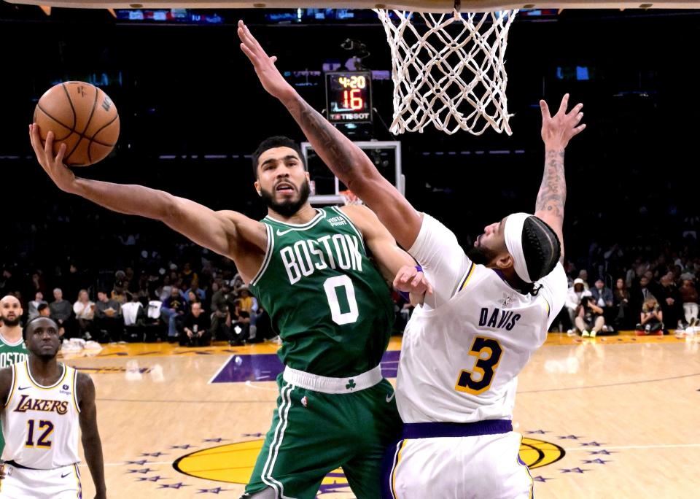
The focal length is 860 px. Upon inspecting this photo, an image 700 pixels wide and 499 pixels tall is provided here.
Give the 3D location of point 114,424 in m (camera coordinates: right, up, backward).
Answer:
(-2.48, -1.84, -9.05)

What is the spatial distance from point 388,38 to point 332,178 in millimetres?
6872

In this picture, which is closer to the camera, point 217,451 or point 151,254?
point 217,451

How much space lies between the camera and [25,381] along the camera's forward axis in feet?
16.4

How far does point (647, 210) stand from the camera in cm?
2220

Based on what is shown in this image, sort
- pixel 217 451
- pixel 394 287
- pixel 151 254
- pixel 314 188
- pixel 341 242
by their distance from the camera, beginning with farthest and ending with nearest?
pixel 151 254 > pixel 314 188 > pixel 217 451 > pixel 341 242 > pixel 394 287

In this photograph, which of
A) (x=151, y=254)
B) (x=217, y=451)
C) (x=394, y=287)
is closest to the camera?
(x=394, y=287)

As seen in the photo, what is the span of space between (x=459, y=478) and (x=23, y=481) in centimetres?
277

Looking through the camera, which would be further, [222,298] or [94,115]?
[222,298]

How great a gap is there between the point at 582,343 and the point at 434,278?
40.5ft

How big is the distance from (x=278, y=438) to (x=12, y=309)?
127 inches

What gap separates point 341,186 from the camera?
13.5 m

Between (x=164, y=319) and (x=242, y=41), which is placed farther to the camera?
(x=164, y=319)

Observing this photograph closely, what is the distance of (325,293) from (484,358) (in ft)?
2.63

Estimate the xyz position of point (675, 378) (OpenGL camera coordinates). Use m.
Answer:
(4.15, -1.64, -10.98)

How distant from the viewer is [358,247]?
387 cm

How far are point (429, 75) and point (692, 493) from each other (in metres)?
3.59

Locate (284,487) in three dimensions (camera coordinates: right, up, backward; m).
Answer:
(-0.26, -0.95, -3.46)

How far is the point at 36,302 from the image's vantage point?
51.9ft

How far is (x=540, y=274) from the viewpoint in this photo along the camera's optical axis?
302 cm

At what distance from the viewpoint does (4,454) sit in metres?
4.79

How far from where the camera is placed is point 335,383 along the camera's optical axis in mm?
3623

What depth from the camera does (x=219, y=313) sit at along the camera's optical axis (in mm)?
15805
